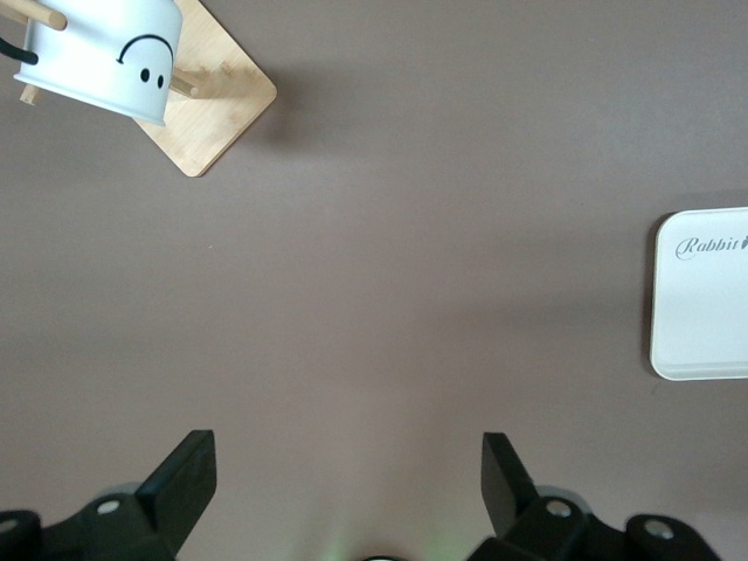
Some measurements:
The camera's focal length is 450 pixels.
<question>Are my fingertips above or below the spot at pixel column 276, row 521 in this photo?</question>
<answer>above</answer>
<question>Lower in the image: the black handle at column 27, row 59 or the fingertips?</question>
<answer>the fingertips</answer>
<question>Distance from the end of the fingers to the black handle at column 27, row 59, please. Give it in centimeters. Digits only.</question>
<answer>31.3</answer>
